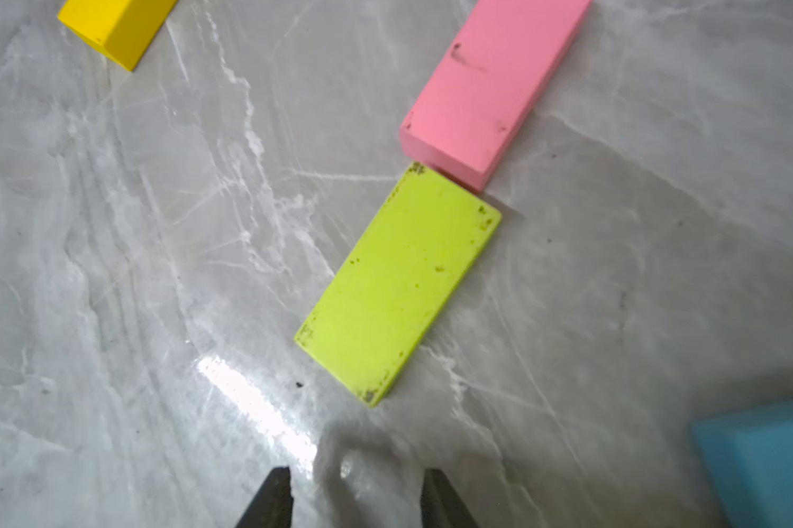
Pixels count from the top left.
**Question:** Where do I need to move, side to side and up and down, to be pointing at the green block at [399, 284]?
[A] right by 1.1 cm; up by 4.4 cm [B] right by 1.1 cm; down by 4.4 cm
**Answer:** A

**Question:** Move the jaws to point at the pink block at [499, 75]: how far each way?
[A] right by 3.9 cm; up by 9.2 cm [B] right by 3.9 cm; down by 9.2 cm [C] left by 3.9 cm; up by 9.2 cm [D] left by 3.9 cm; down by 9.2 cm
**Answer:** A

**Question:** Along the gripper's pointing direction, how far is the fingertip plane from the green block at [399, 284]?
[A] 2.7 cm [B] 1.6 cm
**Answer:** A

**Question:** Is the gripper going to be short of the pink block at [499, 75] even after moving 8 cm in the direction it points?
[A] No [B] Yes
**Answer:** A

